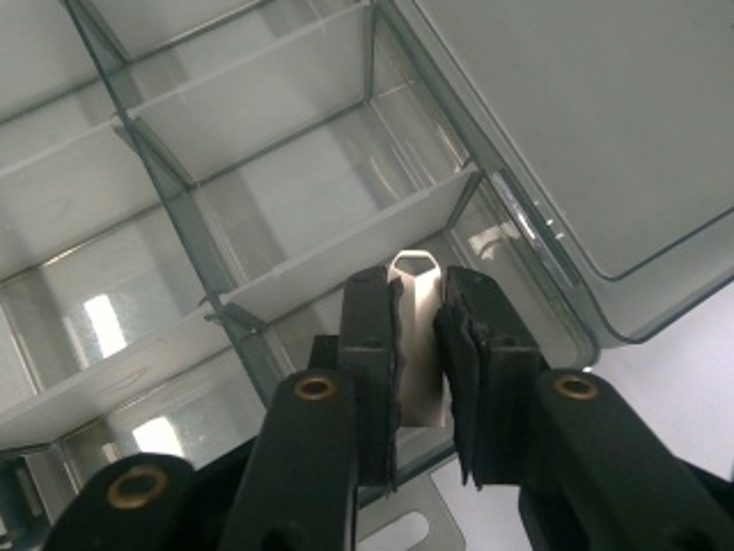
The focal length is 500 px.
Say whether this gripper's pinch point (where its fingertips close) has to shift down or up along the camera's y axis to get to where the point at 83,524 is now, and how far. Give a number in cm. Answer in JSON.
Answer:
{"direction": "down", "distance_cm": 1.6}

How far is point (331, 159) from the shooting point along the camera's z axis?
0.498 feet

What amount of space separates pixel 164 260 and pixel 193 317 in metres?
0.052

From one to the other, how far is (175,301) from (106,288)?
0.80 inches

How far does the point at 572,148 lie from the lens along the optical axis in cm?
15.3

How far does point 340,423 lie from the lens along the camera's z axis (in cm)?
6.1

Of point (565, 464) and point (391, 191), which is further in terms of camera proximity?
point (391, 191)

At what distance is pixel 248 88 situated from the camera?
12.2cm

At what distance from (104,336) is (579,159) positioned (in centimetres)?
15.0

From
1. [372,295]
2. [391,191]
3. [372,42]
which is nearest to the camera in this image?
[372,295]

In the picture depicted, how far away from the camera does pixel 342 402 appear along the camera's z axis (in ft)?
0.213

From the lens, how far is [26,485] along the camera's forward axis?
12.4 centimetres

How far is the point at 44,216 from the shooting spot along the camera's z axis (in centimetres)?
12.7

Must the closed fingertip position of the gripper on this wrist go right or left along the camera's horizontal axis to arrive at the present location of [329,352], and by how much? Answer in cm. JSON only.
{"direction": "left", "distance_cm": 1.7}

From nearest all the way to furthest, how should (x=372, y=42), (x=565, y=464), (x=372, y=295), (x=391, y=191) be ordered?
1. (x=565, y=464)
2. (x=372, y=295)
3. (x=372, y=42)
4. (x=391, y=191)

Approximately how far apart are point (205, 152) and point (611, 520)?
0.412 ft

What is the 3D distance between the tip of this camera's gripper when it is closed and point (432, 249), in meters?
0.037

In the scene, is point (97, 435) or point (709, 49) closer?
point (97, 435)

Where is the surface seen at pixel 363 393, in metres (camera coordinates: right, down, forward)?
(0.000, 0.017, 0.072)

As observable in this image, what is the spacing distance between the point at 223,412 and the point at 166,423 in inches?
0.61

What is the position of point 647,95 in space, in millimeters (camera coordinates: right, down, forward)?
(90, -57, 157)

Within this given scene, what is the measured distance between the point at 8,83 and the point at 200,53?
5.5 cm

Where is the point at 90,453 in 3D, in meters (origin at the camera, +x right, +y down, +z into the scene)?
(-0.074, 0.047, 0.133)

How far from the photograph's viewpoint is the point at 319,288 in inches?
5.28

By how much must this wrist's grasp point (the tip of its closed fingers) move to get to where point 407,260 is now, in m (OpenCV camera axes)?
(-0.003, -0.012, -0.014)

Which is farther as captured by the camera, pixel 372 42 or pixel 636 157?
pixel 636 157

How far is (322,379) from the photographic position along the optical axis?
7.0cm
